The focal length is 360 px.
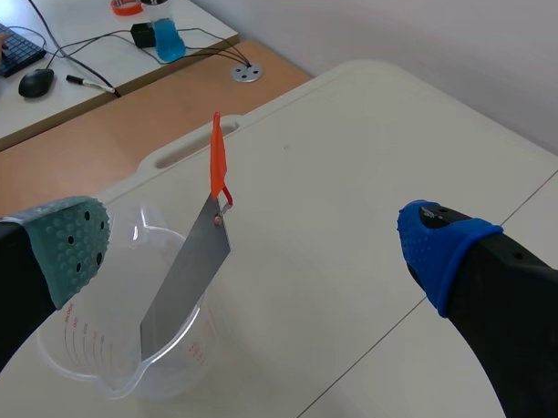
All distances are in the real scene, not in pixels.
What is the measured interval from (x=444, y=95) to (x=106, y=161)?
1.966ft

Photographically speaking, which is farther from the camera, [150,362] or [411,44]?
[411,44]

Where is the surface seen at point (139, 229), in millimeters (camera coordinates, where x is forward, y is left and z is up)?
(233, 90, -14)

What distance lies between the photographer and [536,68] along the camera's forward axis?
448 mm

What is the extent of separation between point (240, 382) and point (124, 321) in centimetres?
9.3

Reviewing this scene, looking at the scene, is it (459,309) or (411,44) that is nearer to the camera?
(459,309)

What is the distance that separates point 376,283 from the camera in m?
0.291

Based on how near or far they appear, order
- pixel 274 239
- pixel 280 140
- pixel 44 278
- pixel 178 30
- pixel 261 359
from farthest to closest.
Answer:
pixel 178 30 → pixel 280 140 → pixel 274 239 → pixel 261 359 → pixel 44 278

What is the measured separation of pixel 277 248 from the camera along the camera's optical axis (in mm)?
315

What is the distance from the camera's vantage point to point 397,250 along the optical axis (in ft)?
1.008

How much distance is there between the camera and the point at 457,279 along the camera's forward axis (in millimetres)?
90

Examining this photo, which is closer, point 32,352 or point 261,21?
point 32,352

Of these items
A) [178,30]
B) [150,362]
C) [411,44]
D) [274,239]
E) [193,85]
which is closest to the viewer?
[150,362]

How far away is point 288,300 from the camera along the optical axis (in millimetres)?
287

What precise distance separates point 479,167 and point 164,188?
317mm

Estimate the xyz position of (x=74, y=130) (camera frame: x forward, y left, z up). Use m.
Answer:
(0.745, 0.428, 0.164)

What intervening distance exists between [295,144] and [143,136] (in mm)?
458

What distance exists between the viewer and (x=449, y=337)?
263 millimetres

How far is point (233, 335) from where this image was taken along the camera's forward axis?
0.897ft

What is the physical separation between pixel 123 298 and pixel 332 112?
0.964 ft

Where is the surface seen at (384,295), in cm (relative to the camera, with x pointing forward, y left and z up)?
(28.5, -8.4, -6.9)

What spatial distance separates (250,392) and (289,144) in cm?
24.3

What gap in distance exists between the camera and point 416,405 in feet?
0.785
